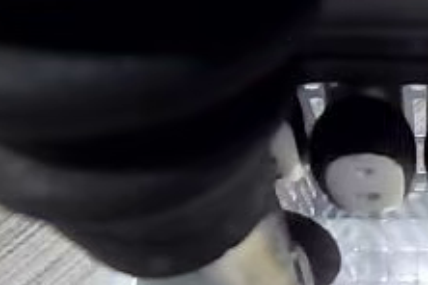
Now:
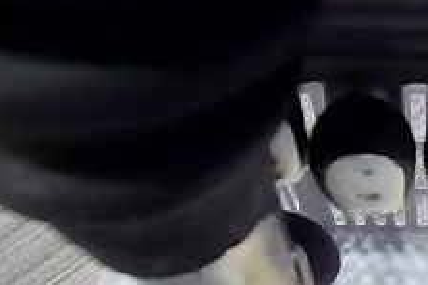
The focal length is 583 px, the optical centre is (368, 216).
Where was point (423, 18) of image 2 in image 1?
on the gripper
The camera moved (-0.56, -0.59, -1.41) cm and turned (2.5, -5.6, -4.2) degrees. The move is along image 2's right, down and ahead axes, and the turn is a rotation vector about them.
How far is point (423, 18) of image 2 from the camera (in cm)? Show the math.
In image 1: it moves with the camera, so can't triangulate
Estimated depth ≈ 7.9 cm
